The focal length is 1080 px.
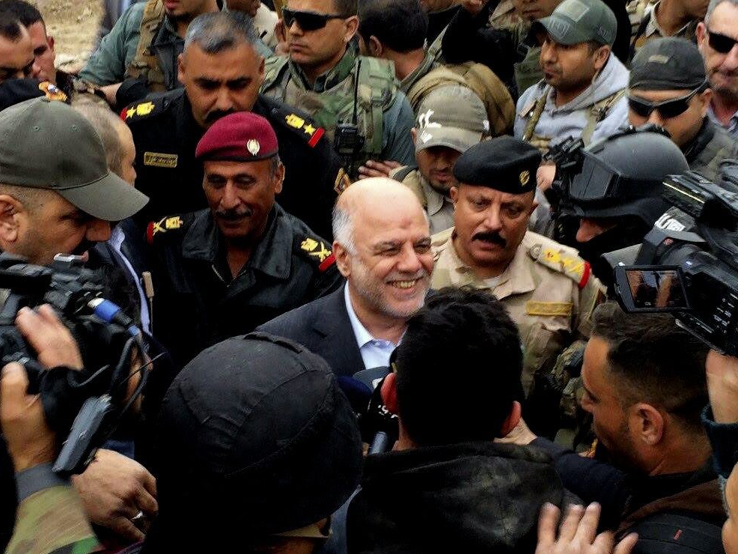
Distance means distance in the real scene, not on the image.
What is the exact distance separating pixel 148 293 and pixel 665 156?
200cm

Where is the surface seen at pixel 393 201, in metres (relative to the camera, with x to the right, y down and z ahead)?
(0.09, -0.27, 3.94)

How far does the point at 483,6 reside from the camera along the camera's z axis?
20.3 ft

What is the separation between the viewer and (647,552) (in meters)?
2.39

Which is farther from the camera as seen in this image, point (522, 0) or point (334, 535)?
point (522, 0)

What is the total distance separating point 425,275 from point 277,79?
215 cm

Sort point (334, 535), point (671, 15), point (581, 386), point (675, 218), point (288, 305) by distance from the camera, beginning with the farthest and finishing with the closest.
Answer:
point (671, 15) > point (288, 305) > point (581, 386) > point (675, 218) > point (334, 535)

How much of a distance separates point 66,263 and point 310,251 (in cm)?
205

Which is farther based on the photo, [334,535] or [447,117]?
[447,117]

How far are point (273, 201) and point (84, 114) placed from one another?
1.02m

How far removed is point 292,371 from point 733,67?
3.66m

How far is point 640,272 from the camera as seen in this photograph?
261 centimetres

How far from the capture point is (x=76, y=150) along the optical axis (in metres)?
3.29

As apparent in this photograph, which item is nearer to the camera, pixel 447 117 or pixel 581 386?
pixel 581 386

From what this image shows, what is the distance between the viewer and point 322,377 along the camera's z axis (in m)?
2.25

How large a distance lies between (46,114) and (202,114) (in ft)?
5.80

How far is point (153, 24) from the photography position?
20.1 ft

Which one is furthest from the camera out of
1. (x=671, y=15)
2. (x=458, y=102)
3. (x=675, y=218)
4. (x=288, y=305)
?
(x=671, y=15)

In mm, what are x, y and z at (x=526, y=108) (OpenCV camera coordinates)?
(829, -884, 5674)

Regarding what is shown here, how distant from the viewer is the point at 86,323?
7.73 ft

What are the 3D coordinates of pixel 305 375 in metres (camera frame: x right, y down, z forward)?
(-0.13, 0.20, 2.23)

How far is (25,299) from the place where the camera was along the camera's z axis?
7.56 ft

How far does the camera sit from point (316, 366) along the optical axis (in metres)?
2.27
